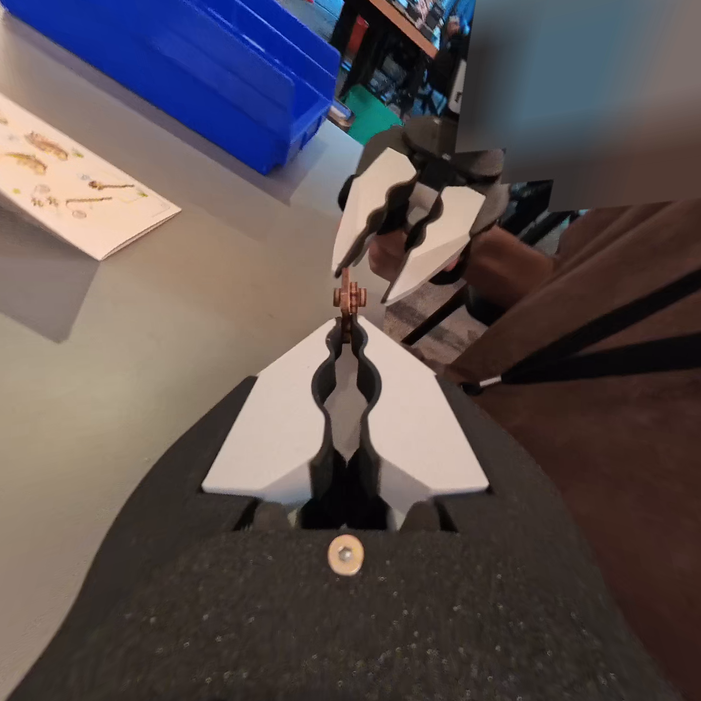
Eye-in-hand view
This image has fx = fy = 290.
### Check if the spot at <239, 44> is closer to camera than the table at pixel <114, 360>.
No.

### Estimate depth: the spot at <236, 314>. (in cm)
23.7 centimeters.

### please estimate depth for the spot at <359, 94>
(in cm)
205.5 centimeters.

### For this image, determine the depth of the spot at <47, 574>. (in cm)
12.6 centimeters.

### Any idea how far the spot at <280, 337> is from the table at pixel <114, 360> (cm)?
11.1 centimeters.

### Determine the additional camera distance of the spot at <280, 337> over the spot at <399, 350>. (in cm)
13.8 centimeters.

